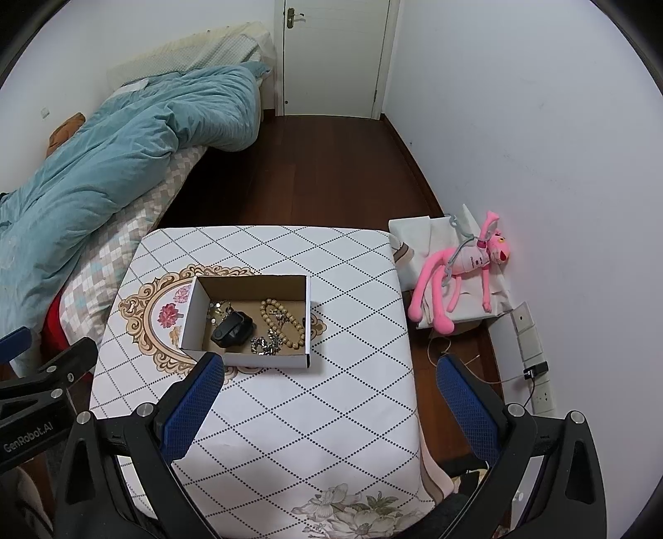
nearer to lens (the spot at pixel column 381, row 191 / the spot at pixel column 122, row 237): The spot at pixel column 122, row 237
